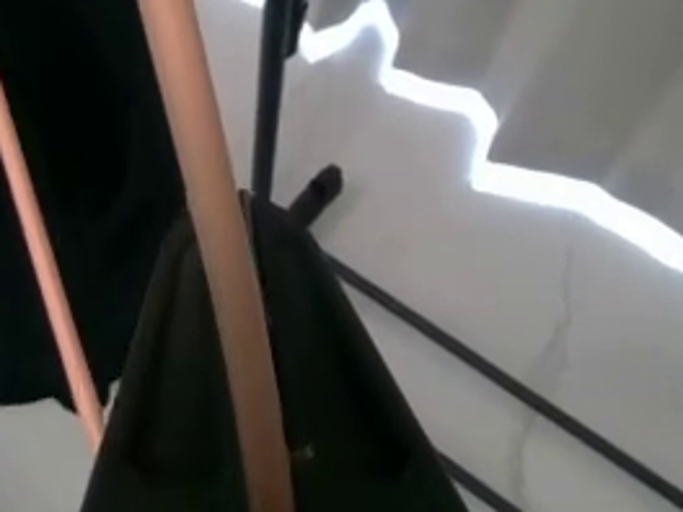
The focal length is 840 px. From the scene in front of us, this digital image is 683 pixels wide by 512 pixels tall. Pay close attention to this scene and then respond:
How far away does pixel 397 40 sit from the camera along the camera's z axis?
4.244ft

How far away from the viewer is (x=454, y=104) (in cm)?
130.3

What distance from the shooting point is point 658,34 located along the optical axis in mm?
1054

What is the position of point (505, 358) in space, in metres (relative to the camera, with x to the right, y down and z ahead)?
(0.205, 0.132, 1.157)

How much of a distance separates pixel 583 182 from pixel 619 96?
0.492 feet

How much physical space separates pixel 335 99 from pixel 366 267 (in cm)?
28.1

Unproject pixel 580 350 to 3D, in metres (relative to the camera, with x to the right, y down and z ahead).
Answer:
(0.299, 0.121, 1.170)

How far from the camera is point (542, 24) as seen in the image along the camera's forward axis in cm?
112.9

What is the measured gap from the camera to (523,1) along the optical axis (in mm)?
1144

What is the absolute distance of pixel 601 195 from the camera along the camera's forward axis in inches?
49.37

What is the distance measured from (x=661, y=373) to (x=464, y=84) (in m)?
0.476

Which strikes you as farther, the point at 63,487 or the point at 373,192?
the point at 373,192

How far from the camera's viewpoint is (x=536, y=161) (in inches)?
49.19

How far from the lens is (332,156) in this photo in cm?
125.8

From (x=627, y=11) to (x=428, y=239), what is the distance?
373 mm

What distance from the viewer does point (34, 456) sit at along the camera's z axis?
1007mm

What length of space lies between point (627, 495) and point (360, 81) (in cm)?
67.4

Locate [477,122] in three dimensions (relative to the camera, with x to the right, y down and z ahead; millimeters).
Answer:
(190, -196, 1287)

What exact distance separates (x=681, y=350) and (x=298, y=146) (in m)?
0.573
